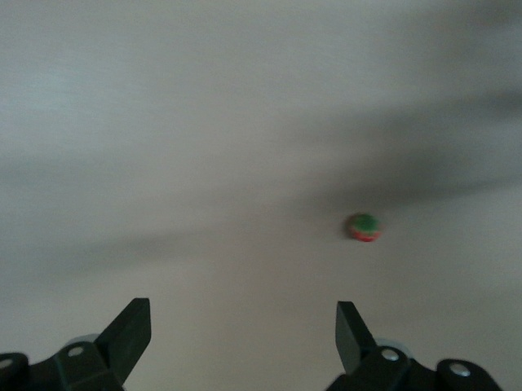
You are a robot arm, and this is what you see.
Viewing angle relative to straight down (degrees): 16
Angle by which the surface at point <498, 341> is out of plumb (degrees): 90
